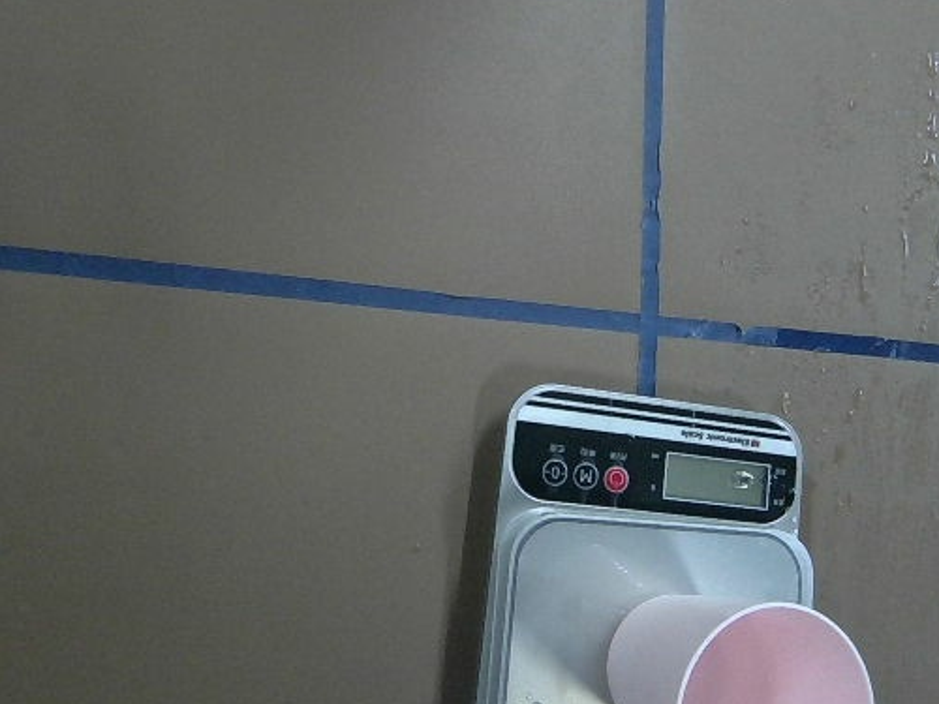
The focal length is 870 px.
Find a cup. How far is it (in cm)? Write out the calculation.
Position in the image: (722, 686)
Endpoints: (609, 683), (868, 683)
Span in the image = 868 - 609 = 259 px
True span ~ 9.8 cm
Distance = focal length * true span / span in the image = 870 * 9.8 / 259 = 32.9 cm
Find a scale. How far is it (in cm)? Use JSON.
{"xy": [633, 498], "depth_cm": 39.5}
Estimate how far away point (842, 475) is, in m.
0.448
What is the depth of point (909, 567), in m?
0.453
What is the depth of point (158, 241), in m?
0.368
